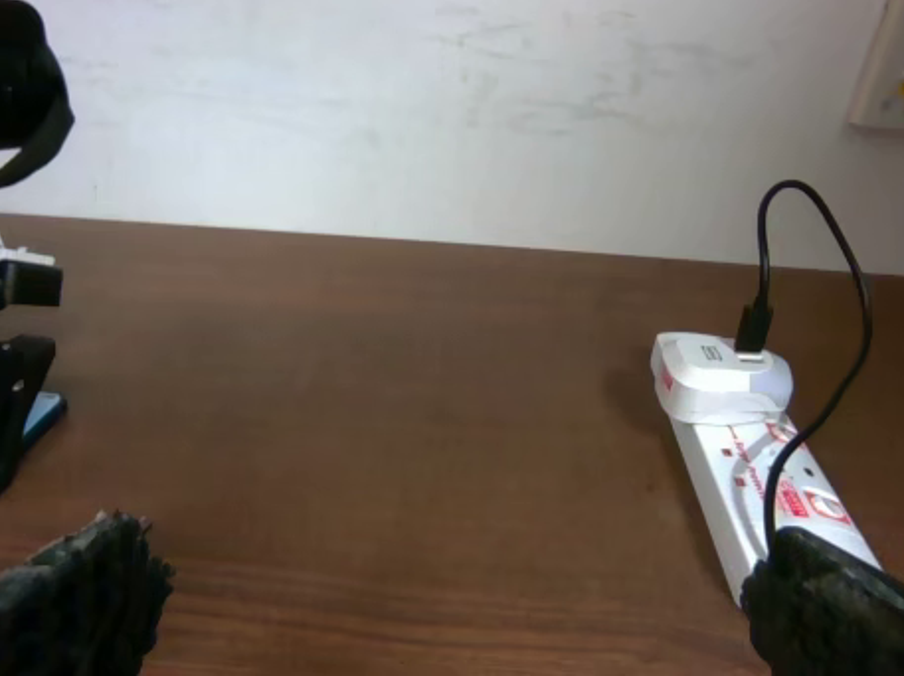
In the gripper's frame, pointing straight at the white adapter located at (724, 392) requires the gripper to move down.
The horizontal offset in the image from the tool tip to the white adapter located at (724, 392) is 5.6 inches to the right.
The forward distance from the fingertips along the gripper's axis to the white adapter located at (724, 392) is 9.0 inches.
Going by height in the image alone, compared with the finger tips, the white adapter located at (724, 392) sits higher.
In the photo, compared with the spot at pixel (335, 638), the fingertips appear higher.
